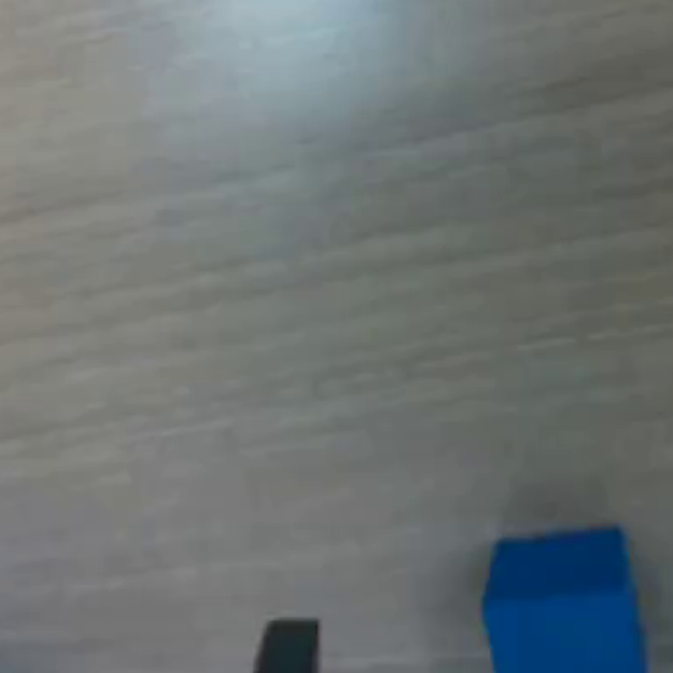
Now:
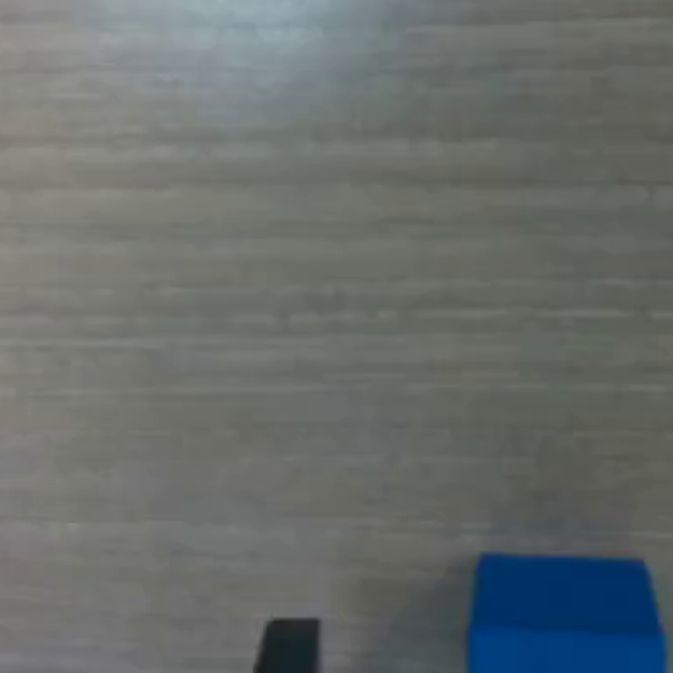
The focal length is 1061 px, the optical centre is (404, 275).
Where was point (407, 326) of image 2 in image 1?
[410, 378]
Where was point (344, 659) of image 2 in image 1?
[408, 636]
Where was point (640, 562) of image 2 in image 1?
[615, 528]
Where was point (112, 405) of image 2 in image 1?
[201, 469]
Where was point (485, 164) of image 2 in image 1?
[447, 247]
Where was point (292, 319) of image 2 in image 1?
[323, 385]
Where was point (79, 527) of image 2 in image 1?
[193, 564]
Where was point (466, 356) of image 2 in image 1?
[459, 394]
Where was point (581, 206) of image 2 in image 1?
[525, 267]
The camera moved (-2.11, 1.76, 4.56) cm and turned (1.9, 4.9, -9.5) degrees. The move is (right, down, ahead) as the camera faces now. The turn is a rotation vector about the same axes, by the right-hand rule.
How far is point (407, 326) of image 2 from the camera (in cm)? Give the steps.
In image 1: (410, 378)
Lens distortion: small
Without the rotation = (410, 378) rotated by (-1.9, -4.9, 9.5) degrees = (299, 406)
Parallax in x = 299 - 407 = -108 px
Pixels from centre = 299 - 404 = -105 px
Depth = (focal length * move right - pixels from centre * move ahead) / parallax = (1061 * (-2.11) - (-105) * 4.56) / (-108) = (-2238.71 - (-478.8)) / (-108) = -1759.91 / (-108) = 16.3 cm
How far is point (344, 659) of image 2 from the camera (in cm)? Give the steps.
In image 1: (408, 636)
Lens distortion: small
Without the rotation = (408, 636) rotated by (-1.9, -4.9, 9.5) degrees = (253, 666)
Parallax in x = 253 - 344 = -91 px
Pixels from centre = 253 - 404 = -151 px
Depth = (focal length * move right - pixels from centre * move ahead) / parallax = (1061 * (-2.11) - (-151) * 4.56) / (-91) = (-2238.71 - (-688.56)) / (-91) = -1550.15 / (-91) = 17.0 cm
